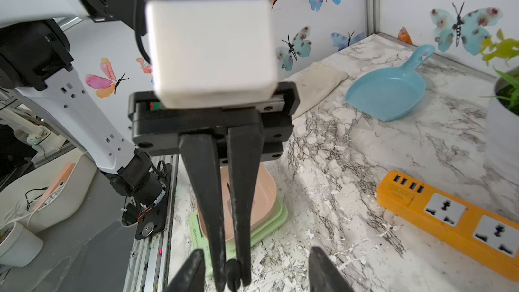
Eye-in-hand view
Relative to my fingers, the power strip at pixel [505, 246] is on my right.
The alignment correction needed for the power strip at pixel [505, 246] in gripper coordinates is 279 mm right and 117 mm down.
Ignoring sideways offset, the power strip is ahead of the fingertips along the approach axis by 103 mm.
